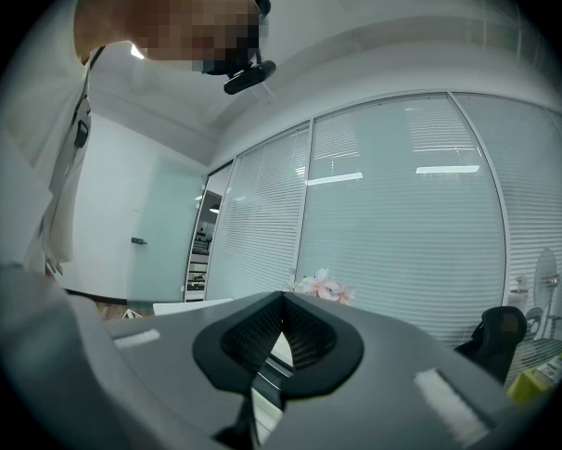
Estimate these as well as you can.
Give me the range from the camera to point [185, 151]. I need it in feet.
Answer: 6.6 feet
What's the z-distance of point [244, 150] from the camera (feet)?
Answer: 5.1 feet
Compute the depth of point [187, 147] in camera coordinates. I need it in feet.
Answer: 6.7 feet
